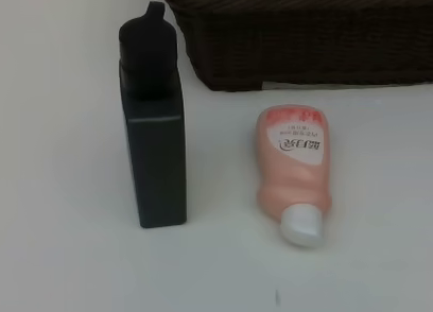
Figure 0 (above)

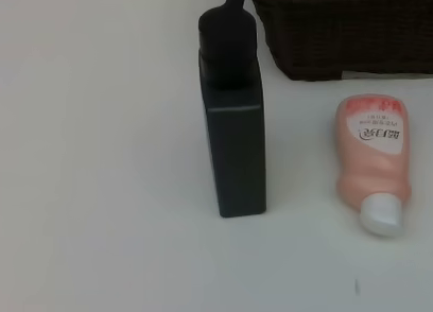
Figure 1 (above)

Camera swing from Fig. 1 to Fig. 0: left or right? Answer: right
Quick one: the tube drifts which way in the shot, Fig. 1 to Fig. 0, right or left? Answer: left
